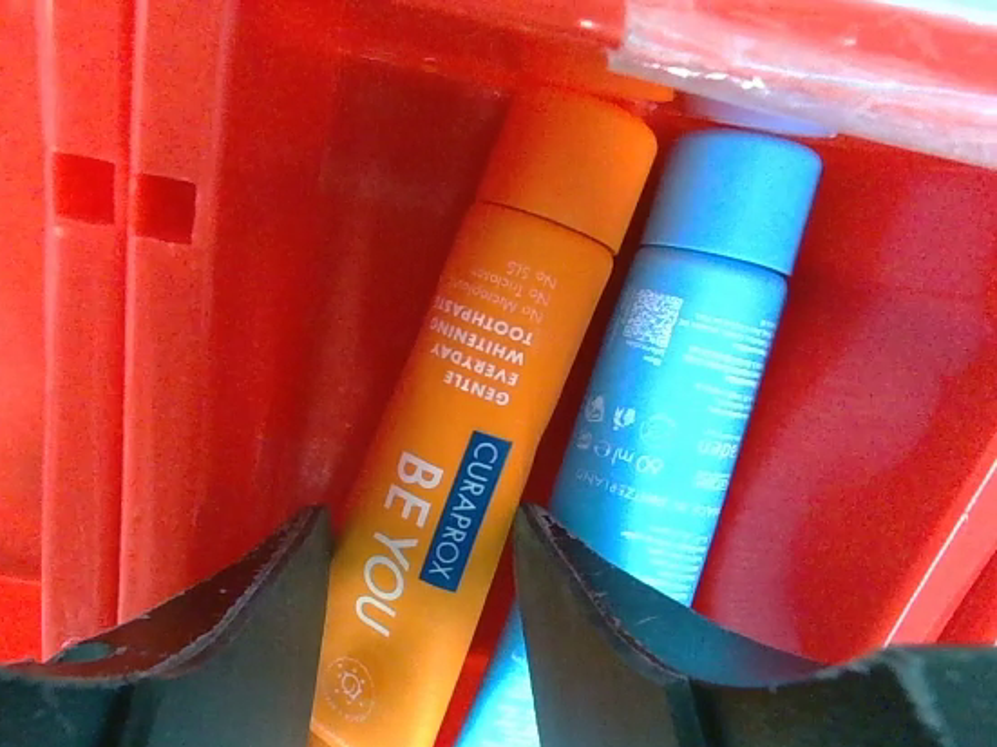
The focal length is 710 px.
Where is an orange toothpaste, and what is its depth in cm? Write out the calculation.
Pixel: (540, 236)
Opposite edges: (383, 416), (528, 470)
Apparent size = √((528 - 383)² + (470 - 416)²) = 155 px
Physical size ≈ 3.0 cm
Depth = focal length × physical size / apparent size = 710 × 3.0 / 155 = 13.7 cm
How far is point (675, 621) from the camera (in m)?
0.085
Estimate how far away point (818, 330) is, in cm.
13.0
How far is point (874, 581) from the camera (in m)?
0.117
